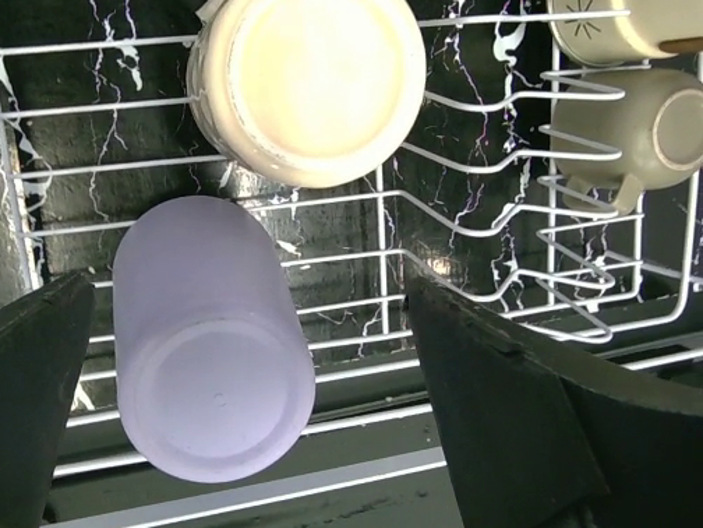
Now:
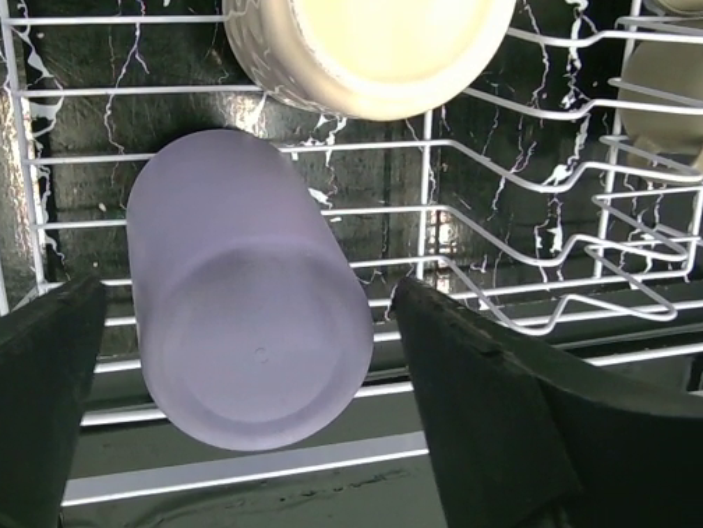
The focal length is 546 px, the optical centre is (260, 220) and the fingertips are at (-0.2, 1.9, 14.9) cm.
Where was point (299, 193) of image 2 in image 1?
[262, 250]
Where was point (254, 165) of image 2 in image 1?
[221, 226]
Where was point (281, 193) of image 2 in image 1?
[245, 251]
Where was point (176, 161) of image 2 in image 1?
[153, 226]
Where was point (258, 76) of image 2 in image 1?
[219, 149]
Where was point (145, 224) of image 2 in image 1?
[126, 283]
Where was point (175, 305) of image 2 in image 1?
[149, 355]
